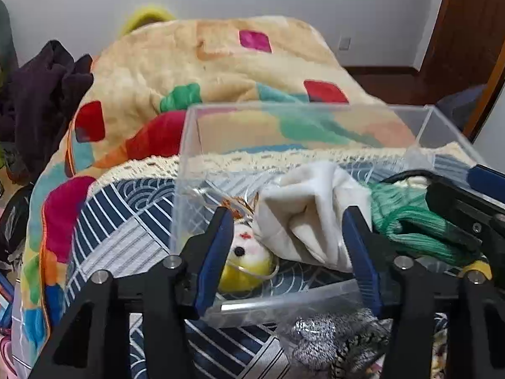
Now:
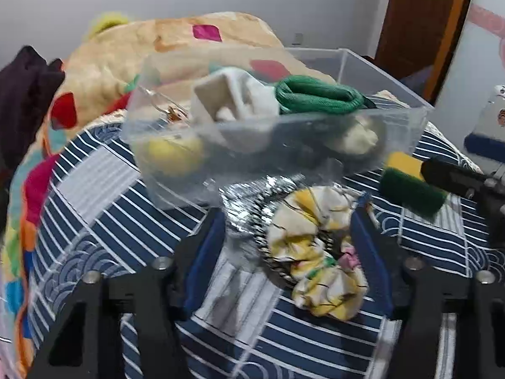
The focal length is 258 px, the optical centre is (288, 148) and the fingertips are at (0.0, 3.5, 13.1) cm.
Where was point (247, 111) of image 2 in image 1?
[335, 234]
